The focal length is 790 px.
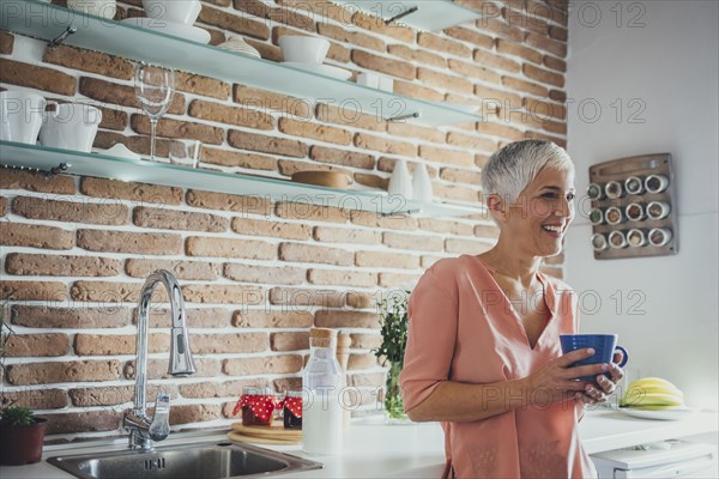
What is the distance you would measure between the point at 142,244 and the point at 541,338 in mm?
1146

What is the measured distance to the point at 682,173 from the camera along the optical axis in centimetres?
305

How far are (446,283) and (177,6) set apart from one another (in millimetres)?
1087

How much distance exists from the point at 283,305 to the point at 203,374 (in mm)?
346

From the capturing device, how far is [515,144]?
5.89 ft

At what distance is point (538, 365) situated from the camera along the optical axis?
1.72m

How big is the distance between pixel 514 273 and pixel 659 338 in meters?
1.56

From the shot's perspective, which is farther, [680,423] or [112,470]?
[680,423]

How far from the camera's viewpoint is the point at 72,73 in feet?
7.02

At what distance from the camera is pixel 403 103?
2.66 m

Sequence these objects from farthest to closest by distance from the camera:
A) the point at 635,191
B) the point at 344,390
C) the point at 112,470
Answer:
the point at 635,191 > the point at 344,390 > the point at 112,470

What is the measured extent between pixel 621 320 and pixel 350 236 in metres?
1.29

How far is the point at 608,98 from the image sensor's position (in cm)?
337

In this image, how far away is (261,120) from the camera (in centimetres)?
252

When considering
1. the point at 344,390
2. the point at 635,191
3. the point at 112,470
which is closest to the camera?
the point at 112,470

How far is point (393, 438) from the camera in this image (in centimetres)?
229

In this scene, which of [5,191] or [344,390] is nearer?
[5,191]

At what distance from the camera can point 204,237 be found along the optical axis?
2357 mm

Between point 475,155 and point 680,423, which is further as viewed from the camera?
point 475,155

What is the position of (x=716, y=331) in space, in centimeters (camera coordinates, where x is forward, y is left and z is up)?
(293, -133, -34)

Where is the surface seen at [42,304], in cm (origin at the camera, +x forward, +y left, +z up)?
(205, 83, -17)

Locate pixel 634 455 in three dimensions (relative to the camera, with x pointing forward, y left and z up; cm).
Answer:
(243, -85, -67)

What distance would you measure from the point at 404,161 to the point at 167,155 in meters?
0.89
